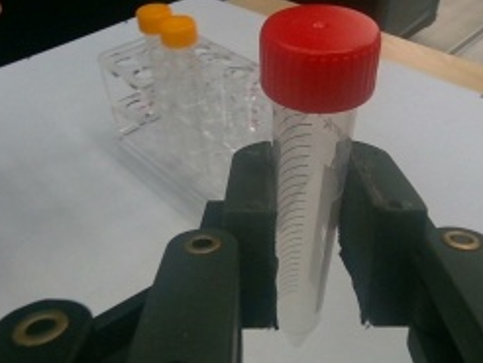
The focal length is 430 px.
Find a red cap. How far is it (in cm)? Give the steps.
Pixel: (319, 38)
Opposite edges: (262, 58), (377, 58)
Apparent span = 377 - 262 = 115 px
Real span ≈ 1.8 cm
Depth = focal length · real span / apparent span = 430 · 1.8 / 115 = 6.7 cm
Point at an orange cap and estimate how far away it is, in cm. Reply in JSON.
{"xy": [150, 14], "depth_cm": 24.7}
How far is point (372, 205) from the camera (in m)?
0.077
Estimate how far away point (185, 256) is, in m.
0.068
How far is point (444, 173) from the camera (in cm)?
33.0
